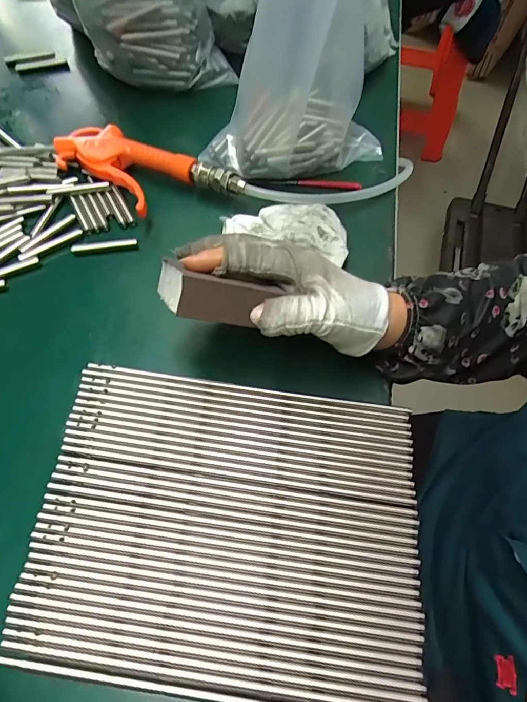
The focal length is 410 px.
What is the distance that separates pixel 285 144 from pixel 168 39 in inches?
7.04

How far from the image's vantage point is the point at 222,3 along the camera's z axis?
445mm

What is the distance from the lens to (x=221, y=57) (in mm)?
477

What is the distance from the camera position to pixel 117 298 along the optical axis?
36.2 cm

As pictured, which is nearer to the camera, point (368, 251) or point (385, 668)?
point (385, 668)

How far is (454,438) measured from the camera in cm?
42.1

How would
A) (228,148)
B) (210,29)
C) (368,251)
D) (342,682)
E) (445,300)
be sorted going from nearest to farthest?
(342,682), (445,300), (368,251), (228,148), (210,29)

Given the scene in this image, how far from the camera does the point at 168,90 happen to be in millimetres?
478

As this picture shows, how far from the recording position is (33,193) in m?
0.40

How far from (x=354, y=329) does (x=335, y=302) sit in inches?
0.92

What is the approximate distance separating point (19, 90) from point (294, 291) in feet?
1.52

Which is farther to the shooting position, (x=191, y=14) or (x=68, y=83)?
(x=68, y=83)

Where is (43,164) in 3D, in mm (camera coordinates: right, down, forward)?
(-220, -187, 422)

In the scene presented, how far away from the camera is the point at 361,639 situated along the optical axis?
0.778 feet

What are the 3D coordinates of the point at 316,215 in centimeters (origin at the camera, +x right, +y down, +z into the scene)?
(4.8, -12.0, 36.3)

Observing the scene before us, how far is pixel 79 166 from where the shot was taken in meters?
0.42

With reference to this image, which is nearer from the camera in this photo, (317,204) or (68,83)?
(317,204)

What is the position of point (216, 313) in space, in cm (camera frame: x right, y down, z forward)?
(-2.7, -2.2, 24.0)

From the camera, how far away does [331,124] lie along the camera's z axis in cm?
40.3

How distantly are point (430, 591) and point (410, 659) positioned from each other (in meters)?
0.13

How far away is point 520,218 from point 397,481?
4.722 ft

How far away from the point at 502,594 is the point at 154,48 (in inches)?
21.74

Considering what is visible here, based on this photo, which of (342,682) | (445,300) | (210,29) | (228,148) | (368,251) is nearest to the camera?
(342,682)
